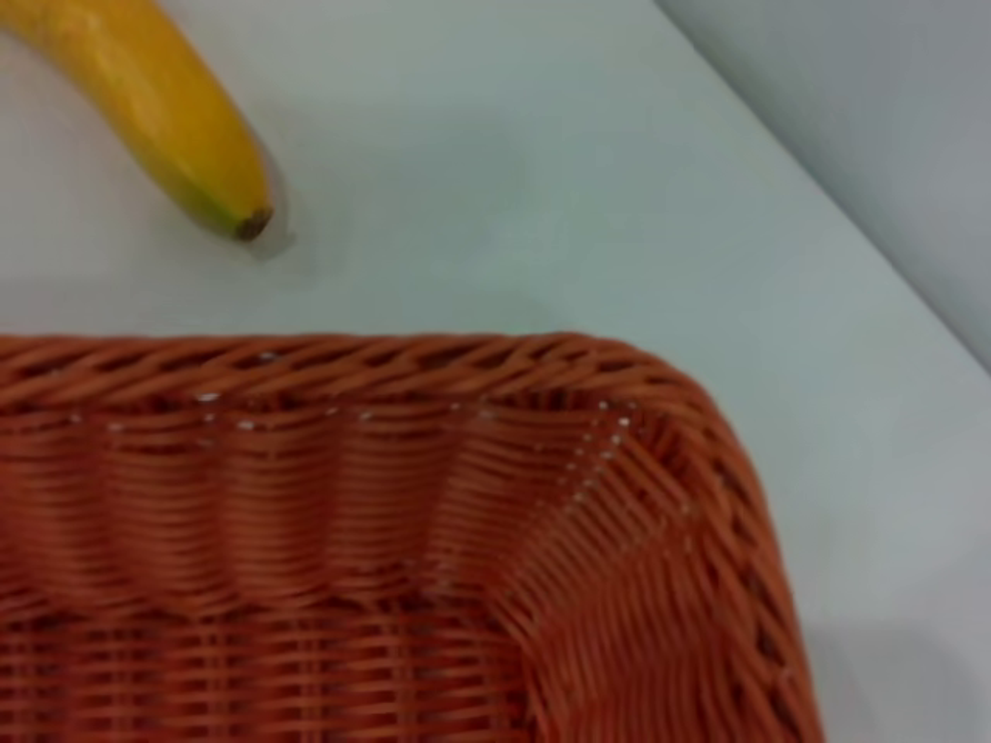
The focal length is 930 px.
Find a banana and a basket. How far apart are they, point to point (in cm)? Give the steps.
Banana: pixel (121, 50), depth ≈ 27.0 cm
Basket: pixel (325, 537), depth ≈ 23.2 cm
Gap across the image ≈ 14.8 cm
Depth gap = 27.0 - 23.2 = 3.8 cm
Distance = √(gap across the image² + depth gap²) = √(14.8² + 3.8²) = 15.3 cm
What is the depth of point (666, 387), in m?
0.20
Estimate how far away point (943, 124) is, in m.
0.33
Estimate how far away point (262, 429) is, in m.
0.20
